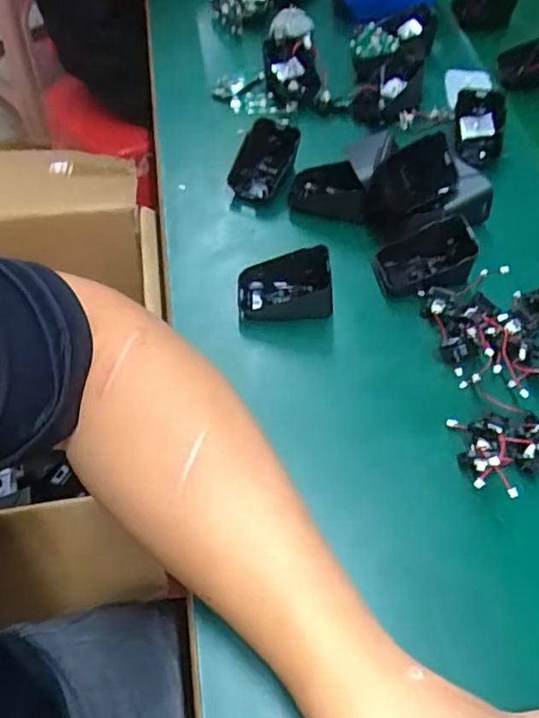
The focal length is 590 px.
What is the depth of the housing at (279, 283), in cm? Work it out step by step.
Opposite edges: (237, 283), (332, 283)
True size ≈ 6.9 cm
Size in the image = 332 - 237 = 95 px
Depth = focal length * true size / size in the image = 590 * 6.9 / 95 = 42.9 cm
